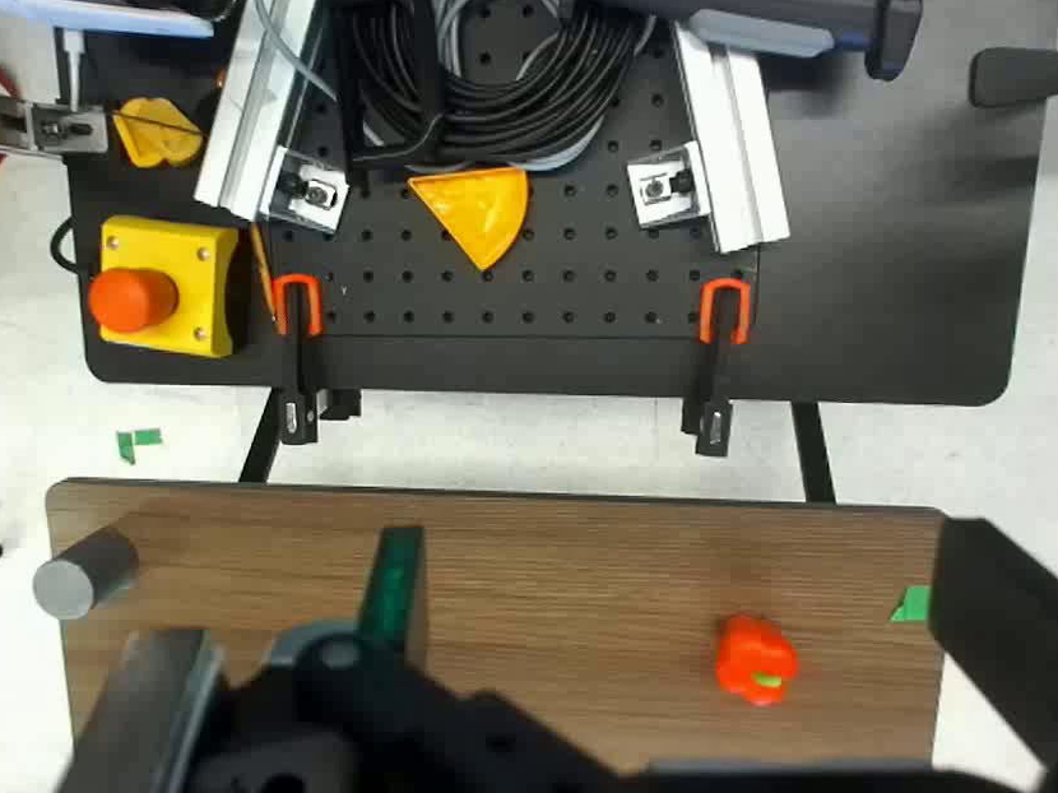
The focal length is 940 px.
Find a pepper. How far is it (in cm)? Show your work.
Pixel: (751, 653)
Edges: (716, 640), (793, 679)
Span in pixels = √((793 - 716)² + (679 - 640)²) = 86 px
Actual span ≈ 5.4 cm
Distance = focal length × actual span / span in pixels = 940 × 5.4 / 86 = 59.0 cm
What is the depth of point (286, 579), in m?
0.686
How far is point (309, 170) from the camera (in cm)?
58.9
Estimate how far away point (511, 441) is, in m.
1.337
